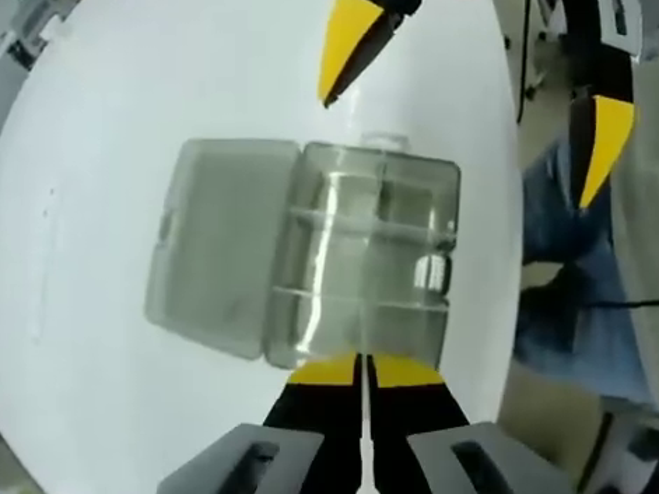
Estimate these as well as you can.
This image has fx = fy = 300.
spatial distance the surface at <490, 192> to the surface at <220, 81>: 306 mm.
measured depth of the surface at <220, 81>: 282 mm.
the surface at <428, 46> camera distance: 265 mm.
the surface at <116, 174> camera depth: 280 mm.
